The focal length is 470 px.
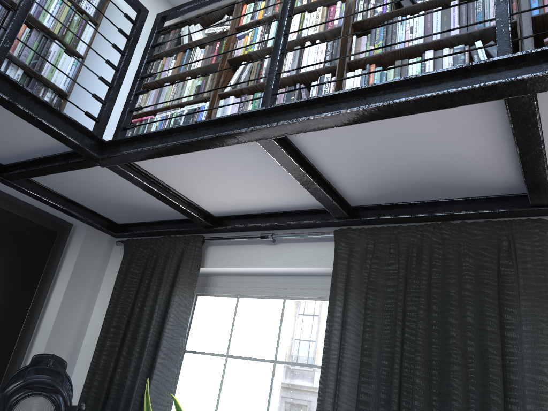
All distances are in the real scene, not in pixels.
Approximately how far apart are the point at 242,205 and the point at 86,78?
5.16 feet

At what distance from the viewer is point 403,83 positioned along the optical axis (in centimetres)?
151

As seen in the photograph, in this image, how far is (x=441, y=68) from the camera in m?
2.32

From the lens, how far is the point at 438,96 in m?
1.42

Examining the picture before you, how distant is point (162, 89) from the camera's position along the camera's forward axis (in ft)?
11.5

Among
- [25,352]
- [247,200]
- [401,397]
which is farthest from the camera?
[25,352]

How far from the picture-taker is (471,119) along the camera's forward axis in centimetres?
162

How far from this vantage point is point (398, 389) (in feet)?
6.21

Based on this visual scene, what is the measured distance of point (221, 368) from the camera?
265 centimetres

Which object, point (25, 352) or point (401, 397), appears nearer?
point (401, 397)

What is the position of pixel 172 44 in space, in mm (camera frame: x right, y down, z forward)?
(-790, -1105, 3694)

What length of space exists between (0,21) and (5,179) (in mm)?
861

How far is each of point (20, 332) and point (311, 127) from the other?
2328mm

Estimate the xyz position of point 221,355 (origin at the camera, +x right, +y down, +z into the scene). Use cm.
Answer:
(-30, 95, 267)

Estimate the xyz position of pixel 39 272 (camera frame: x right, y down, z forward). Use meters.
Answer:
(-1.49, 0.55, 3.02)

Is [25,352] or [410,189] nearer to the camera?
[410,189]

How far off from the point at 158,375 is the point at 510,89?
2.16 metres

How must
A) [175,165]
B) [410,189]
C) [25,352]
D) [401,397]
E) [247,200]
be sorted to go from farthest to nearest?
[25,352], [247,200], [175,165], [410,189], [401,397]

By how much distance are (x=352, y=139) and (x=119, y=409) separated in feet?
6.27

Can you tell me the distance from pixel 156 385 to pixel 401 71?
81.5 inches

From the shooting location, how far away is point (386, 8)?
268 centimetres

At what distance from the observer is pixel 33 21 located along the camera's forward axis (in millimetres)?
2727

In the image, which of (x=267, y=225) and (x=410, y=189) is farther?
(x=267, y=225)
